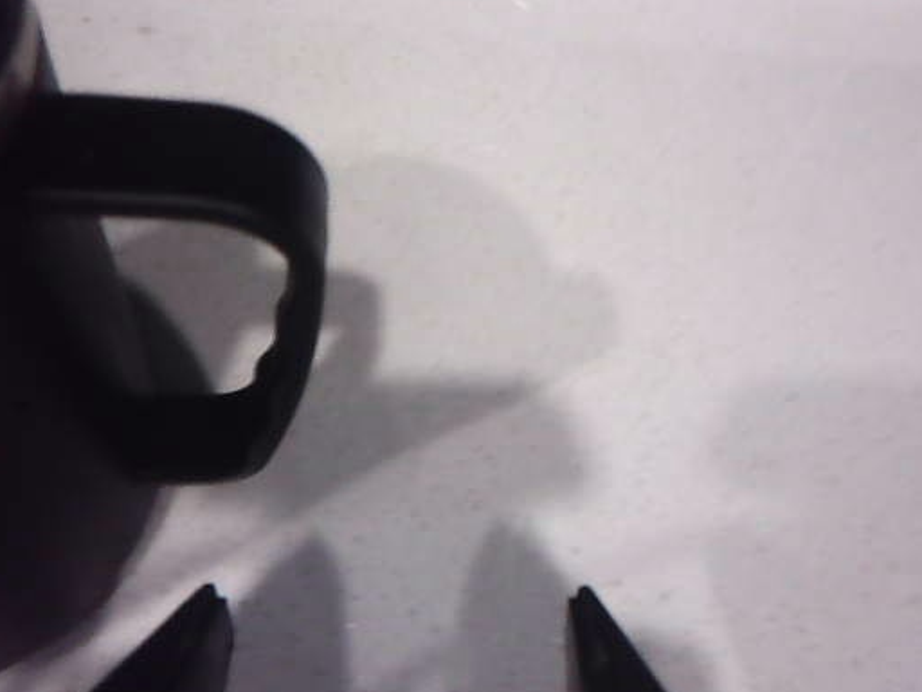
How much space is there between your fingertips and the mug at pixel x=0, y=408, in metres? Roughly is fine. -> 0.06 m.
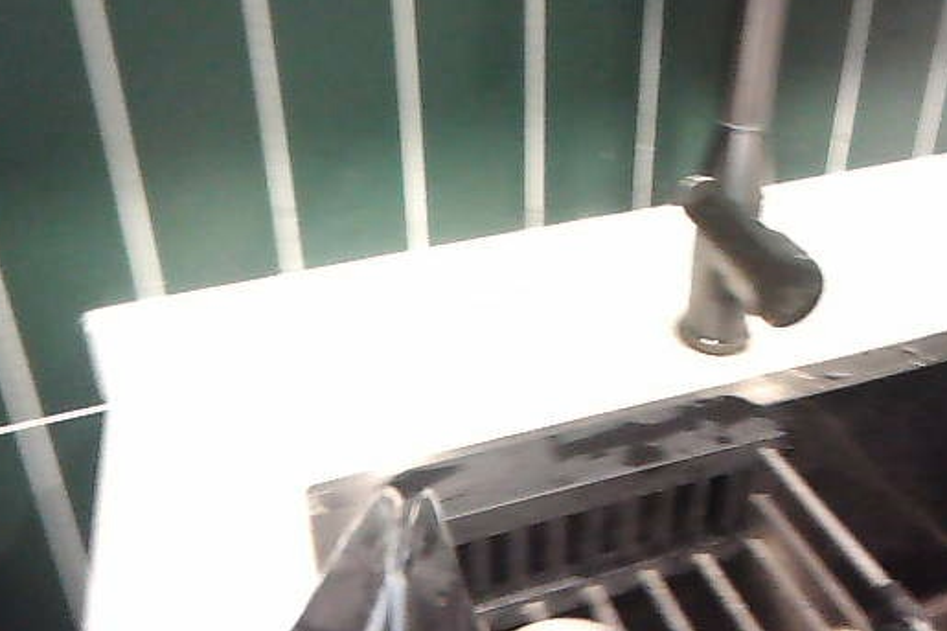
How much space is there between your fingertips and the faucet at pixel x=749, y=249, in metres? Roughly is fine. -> 0.35 m.
